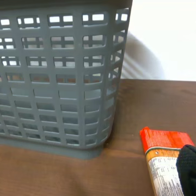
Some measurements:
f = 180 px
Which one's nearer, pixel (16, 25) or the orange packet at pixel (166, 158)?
Pixel (16, 25).
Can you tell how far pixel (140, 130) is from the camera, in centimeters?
39.0 centimeters.
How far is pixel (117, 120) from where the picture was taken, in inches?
16.4 inches.
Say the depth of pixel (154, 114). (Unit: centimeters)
44.2 centimeters.
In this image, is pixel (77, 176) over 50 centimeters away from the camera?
No.
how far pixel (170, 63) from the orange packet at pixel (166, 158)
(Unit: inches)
15.1 inches.
